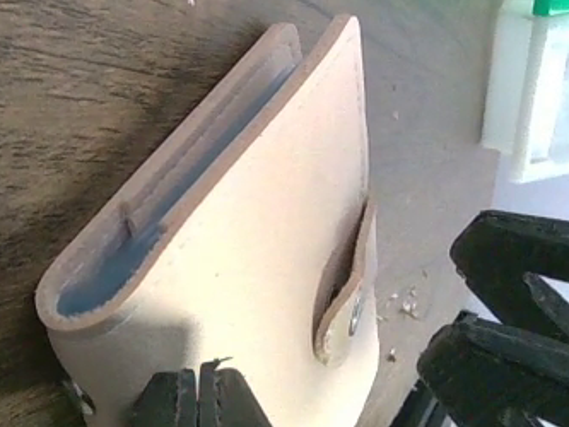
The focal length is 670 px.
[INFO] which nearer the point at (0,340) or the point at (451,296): point at (0,340)
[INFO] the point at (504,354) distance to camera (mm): 115
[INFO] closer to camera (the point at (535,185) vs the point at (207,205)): point at (207,205)
